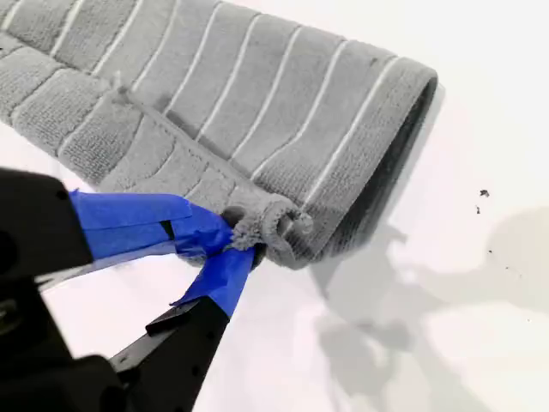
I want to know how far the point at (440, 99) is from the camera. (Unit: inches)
Around 6.5 inches.
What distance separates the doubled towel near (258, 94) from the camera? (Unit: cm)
Around 17.5 centimeters.
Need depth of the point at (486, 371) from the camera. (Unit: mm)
Around 180 millimeters.
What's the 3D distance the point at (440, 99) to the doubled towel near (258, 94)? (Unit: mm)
Around 78 millimeters.
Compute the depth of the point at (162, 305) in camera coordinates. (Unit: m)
Around 0.277 meters.
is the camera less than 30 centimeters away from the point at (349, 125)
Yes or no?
Yes.
